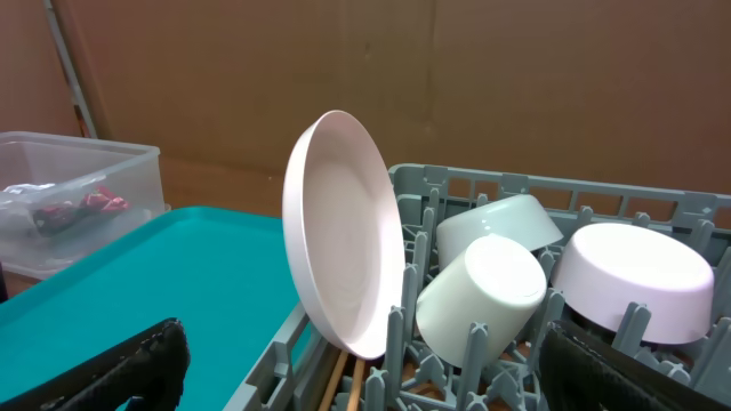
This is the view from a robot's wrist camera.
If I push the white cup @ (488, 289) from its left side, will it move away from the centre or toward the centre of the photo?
away from the centre

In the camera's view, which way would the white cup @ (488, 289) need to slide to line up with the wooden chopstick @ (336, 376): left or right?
left

